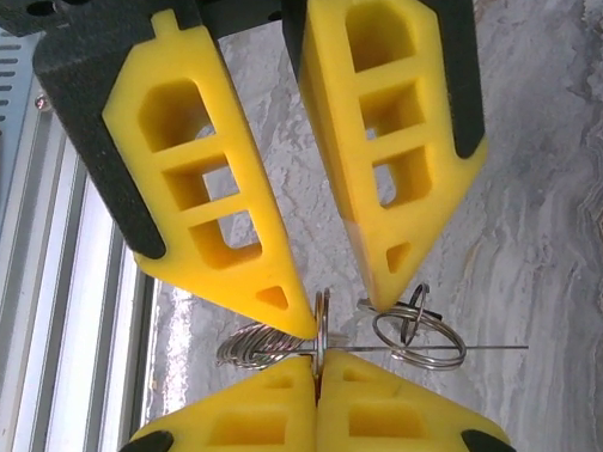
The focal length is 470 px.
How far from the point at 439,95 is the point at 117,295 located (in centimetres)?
24.4

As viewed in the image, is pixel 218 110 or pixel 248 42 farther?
pixel 248 42

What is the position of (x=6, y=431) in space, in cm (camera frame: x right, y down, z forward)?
(-15.9, 11.1, 25.9)

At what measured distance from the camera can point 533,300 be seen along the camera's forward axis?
25.7 centimetres

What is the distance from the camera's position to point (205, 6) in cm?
10.1

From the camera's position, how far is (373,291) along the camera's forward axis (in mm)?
92

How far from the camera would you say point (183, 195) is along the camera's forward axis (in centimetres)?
8.2

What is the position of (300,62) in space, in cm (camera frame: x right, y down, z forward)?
(0.0, -3.5, 9.9)

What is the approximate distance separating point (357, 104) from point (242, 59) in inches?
9.90

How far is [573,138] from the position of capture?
0.278 meters

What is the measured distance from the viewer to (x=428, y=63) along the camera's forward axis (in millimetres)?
75

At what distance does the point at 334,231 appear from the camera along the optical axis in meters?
0.274

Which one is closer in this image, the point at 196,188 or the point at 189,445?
the point at 189,445

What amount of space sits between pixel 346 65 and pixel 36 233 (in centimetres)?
27.2

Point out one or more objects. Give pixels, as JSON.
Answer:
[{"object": "keyring", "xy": [321, 323]}]

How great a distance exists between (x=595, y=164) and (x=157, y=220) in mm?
282

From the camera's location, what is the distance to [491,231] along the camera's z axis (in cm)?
26.8

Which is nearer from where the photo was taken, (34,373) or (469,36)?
(469,36)
